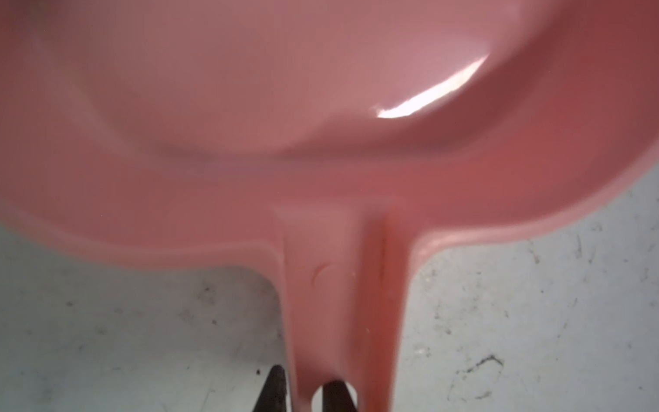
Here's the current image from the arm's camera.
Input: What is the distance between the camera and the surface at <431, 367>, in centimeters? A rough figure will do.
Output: About 11 centimeters.
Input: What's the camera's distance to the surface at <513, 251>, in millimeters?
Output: About 104 millimeters.
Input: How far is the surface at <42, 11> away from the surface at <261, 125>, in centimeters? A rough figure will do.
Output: About 5 centimeters.
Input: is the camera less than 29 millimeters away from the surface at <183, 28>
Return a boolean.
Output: False
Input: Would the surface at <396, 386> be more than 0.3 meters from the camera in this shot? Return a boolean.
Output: False
